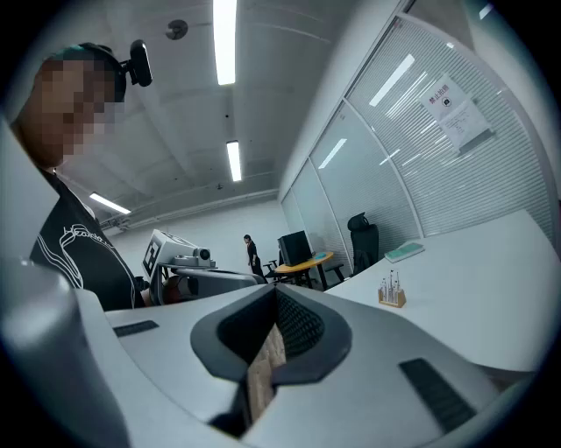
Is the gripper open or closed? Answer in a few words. It looks open.
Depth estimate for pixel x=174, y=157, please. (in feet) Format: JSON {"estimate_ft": 8.5}
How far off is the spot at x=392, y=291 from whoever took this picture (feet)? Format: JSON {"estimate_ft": 1.2}
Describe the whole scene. This is a fisheye view of an office-like room with strip lights on the ceiling and a glass partition with blinds along the right side. A person in a dark top with a device strapped to their head is close by on the left, and another person in dark clothes stands in the background near an orange-yellow table with a black monitor. On the right is a white desk with a small wooden holder of thin upright items and a flat green object on it, with a black office chair behind.
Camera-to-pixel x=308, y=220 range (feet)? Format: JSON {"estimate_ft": 9.6}
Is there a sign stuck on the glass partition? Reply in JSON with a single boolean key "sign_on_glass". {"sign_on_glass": true}
